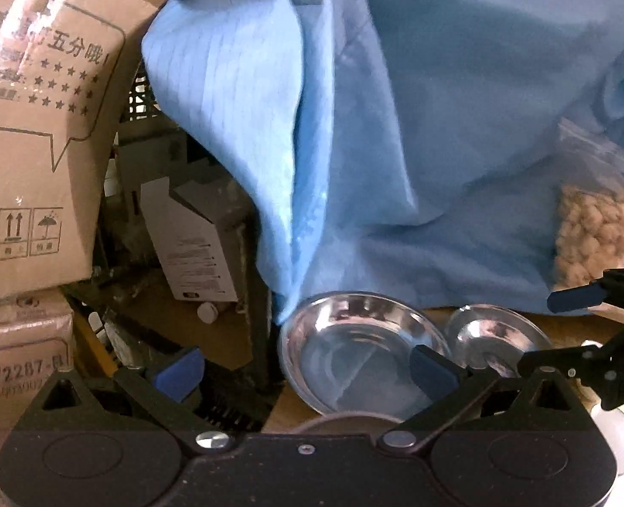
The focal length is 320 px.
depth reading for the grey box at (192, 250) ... 34.1 cm.
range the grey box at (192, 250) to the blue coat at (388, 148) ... 23.3 cm.
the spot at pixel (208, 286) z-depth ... 35.8 cm.
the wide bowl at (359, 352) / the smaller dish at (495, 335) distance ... 17.4 cm.
